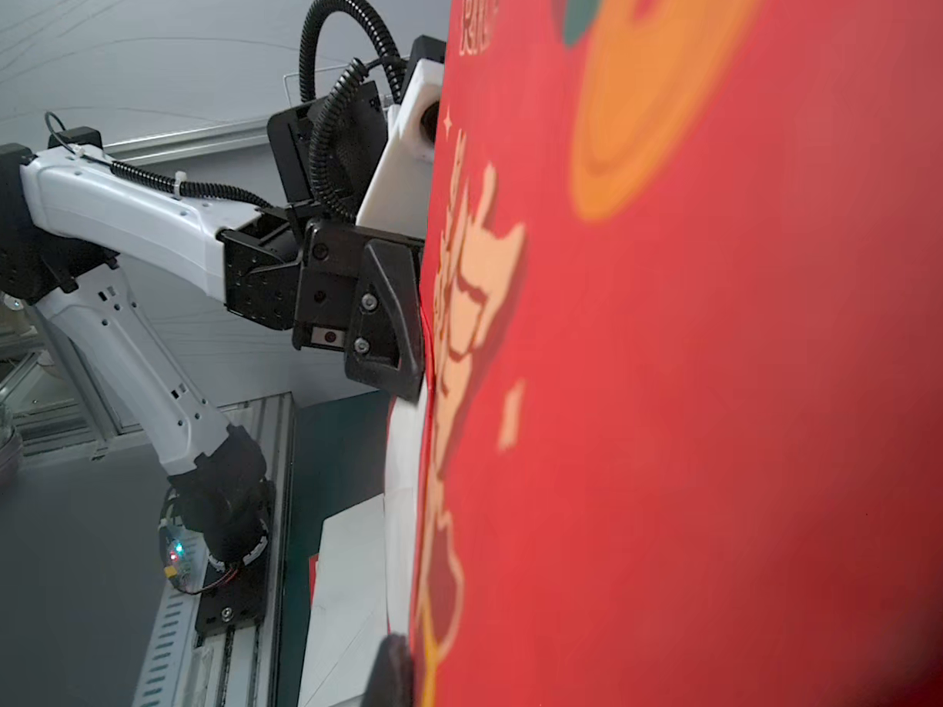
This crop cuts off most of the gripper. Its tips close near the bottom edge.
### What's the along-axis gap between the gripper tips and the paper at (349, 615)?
10.7in.

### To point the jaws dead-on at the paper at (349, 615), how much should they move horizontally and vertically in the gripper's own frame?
2.2in left, 12.4in down.

